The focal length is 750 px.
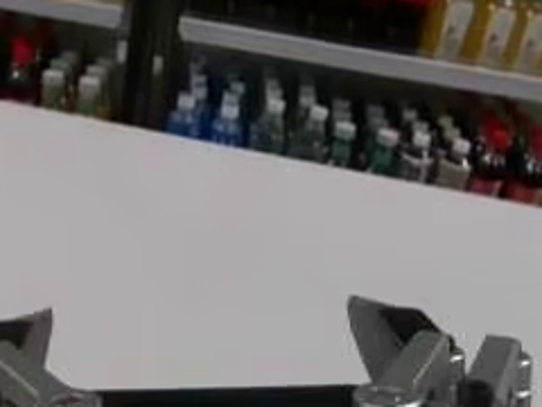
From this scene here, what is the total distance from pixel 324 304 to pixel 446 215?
0.623 ft

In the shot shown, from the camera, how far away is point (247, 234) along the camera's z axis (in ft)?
1.733

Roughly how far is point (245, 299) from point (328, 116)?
1056 mm

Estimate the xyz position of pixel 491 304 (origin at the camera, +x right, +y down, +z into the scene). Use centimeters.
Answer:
(14.4, 6.6, 51.9)

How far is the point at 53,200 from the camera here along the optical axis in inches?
19.92

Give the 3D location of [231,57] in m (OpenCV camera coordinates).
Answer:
(-0.087, -0.309, 1.576)

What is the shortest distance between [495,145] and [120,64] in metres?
0.705

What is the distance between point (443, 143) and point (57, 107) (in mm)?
737

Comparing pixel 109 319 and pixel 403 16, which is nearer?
pixel 109 319

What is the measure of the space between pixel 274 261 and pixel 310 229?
0.059 m

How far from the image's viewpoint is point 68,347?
384 millimetres

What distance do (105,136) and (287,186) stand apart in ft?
0.514

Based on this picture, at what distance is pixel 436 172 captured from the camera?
1439 millimetres

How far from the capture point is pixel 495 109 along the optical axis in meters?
1.567

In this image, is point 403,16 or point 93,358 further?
point 403,16

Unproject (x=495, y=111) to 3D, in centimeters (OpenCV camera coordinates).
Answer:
(44.7, -18.7, 155.9)

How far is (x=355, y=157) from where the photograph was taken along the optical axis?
4.833 ft

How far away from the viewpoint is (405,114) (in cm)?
152.7

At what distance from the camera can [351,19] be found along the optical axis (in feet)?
4.440

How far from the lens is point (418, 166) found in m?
1.419
